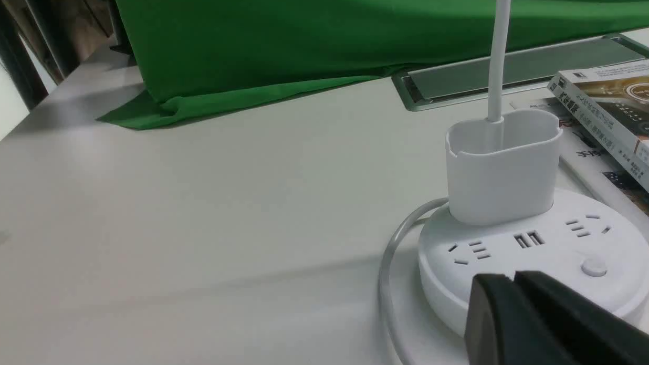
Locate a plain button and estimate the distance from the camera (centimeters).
x=594, y=267, 26.2 cm
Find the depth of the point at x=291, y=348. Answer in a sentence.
The point at x=291, y=348 lies at roughly 29.6 cm from the camera.
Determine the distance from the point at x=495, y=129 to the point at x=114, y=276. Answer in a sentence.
The Euclidean distance from the point at x=495, y=129 to the point at x=114, y=276 measures 31.2 cm.
